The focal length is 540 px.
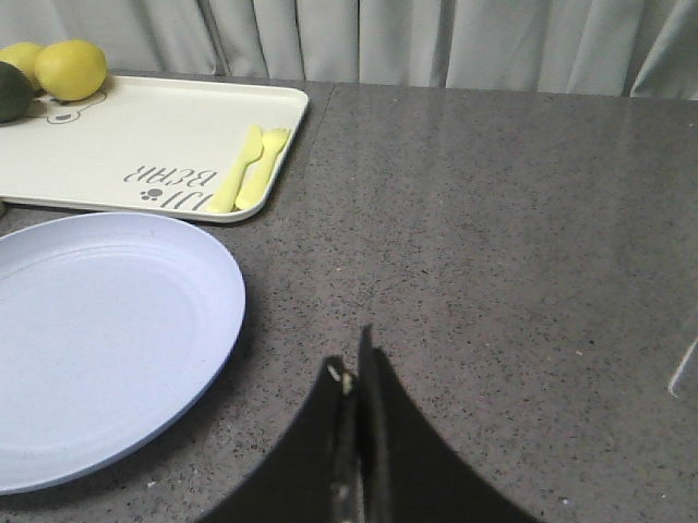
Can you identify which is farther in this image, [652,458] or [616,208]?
[616,208]

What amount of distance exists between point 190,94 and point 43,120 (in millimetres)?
164

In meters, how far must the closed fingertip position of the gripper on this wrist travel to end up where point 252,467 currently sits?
0.209

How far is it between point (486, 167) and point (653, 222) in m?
0.154

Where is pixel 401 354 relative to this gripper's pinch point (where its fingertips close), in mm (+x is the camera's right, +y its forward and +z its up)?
(35, 240, -38)

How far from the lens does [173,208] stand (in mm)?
477

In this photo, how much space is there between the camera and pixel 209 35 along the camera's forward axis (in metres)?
0.682

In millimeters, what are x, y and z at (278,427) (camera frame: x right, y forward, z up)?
(-39, 317, -105)

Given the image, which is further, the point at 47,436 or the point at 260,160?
the point at 260,160

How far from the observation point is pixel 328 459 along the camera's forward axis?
7.5 centimetres

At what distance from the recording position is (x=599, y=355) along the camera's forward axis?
0.356 metres

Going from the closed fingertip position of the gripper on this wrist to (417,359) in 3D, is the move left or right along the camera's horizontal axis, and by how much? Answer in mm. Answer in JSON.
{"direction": "right", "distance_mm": 44}

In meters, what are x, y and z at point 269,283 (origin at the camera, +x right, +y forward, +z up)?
(-0.057, 0.409, -0.027)

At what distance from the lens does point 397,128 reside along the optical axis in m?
0.602

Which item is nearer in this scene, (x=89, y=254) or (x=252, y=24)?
(x=89, y=254)

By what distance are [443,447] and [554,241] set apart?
0.404m

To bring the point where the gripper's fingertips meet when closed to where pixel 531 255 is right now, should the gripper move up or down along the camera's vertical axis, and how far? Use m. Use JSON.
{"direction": "up", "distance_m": 0.027}

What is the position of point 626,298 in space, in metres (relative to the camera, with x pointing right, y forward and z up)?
(0.206, 0.396, -0.036)

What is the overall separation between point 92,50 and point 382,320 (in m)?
0.491

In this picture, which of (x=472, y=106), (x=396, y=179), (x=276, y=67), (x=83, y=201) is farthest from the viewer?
(x=276, y=67)

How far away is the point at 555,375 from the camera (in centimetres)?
34.4

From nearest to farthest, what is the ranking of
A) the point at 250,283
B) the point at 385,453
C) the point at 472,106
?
the point at 385,453, the point at 250,283, the point at 472,106

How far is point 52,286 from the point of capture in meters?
0.401

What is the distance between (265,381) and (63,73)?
1.528 feet

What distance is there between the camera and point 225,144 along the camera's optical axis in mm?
564

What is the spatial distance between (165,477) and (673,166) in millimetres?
529

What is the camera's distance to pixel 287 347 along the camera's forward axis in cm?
36.3
